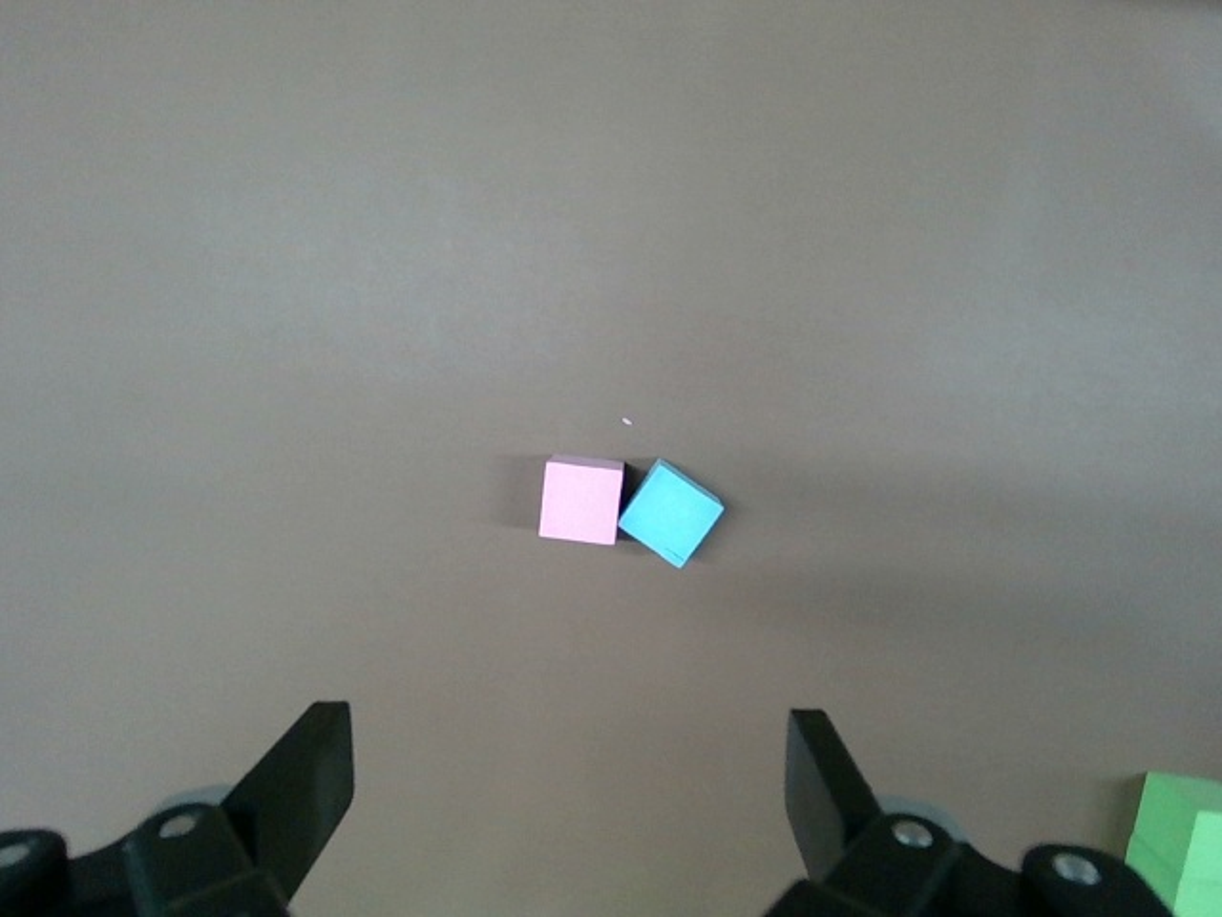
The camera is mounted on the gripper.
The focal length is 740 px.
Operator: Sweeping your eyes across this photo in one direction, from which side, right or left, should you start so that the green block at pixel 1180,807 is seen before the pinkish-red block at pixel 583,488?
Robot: Right.
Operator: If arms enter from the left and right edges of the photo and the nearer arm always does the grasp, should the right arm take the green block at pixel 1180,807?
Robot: Yes.
